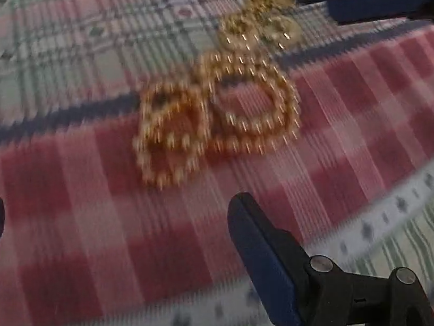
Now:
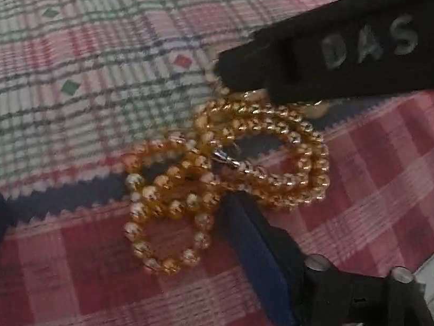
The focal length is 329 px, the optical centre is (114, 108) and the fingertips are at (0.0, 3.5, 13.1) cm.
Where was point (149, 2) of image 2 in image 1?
out of view
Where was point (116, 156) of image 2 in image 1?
[135, 79]
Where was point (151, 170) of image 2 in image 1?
[158, 100]
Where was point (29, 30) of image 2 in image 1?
out of view
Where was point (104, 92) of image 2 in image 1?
[124, 35]
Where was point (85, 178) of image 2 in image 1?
[111, 95]
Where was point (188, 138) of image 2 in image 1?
[189, 75]
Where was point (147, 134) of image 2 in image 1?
[158, 64]
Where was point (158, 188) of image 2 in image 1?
[162, 117]
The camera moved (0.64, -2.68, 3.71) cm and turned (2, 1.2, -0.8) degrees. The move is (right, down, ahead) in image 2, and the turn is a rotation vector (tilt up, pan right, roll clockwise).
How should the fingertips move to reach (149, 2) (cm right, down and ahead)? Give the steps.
In image 1: out of view, so can't triangulate
Estimated depth ≈ 17.1 cm
Right of the camera ≈ 1.9 cm
Down from the camera ≈ -5.7 cm
Offset = (right, down, depth) − fingertips = (1.9, -5.7, 17.1) − (0.0, 3.5, 13.1) = (1.9, -9.2, 4.0) cm
Between the fingers? no
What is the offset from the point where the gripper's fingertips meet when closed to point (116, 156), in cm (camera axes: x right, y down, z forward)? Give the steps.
In image 1: (135, 79)
Lens distortion: small
Corrected for the turn = (135, 79) rotated by (-2, -1.2, 0.8) degrees = (128, 91)
Shift in y = 91 − 156 = -65 px
Pixels from centre = 91 − 108 = -17 px
Depth = (focal length × move down − pixels from centre × move ahead) ÷ shift = (329 × (-2.68) − (-17) × 3.71) ÷ (-65) = (-881.72 − (-63.07)) ÷ (-65) = -818.65 ÷ (-65) = 12.6 cm
Right of the camera = (x − centre x) × depth ÷ focal length = (116 − 114) × 12.6 ÷ 329 = 0.1 cm
Down from the camera = (y − centre y) × depth ÷ focal length = (156 − 108) × 12.6 ÷ 329 = 1.8 cm
Offset = (right, down, depth) − fingertips = (0.1, 1.8, 12.6) − (0.0, 3.5, 13.1) = (0.1, -1.7, -0.5) cm
Between the fingers? maybe
